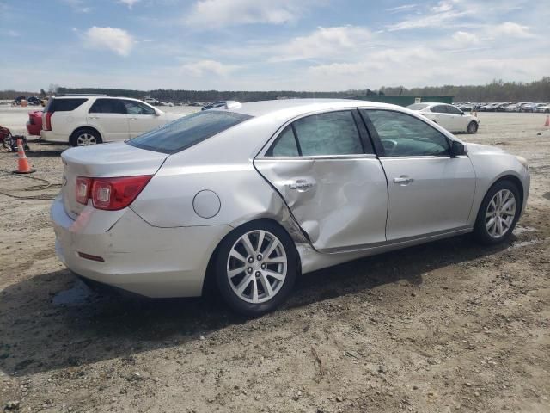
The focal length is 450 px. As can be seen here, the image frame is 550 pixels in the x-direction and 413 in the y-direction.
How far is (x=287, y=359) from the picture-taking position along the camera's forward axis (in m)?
2.94

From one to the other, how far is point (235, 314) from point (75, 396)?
1233mm

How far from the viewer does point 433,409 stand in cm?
248

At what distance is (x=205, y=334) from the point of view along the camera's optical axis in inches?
127

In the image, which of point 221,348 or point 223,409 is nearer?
point 223,409

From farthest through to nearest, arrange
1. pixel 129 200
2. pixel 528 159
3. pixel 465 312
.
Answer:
pixel 528 159, pixel 465 312, pixel 129 200

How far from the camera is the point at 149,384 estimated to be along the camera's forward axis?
2.69 m

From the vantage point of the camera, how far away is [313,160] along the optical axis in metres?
3.59

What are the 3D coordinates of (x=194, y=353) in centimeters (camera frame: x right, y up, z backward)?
(-54, -98, -301)

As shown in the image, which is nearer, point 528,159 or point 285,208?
point 285,208

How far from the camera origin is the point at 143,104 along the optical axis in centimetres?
1420

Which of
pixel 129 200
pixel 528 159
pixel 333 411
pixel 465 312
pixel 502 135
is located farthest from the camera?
pixel 502 135

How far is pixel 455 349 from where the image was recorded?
3055 mm

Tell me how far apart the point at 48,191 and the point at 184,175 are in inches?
226

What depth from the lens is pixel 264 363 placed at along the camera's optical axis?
290 cm

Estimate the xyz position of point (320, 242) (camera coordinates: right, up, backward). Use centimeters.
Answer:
(36, -29, -364)

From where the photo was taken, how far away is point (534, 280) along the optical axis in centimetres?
416

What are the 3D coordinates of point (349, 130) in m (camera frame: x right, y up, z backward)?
(0.65, 0.66, -3.94)

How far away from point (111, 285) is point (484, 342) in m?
2.59

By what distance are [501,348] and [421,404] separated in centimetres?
92

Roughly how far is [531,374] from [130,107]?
13335 mm

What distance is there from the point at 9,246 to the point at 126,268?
109 inches
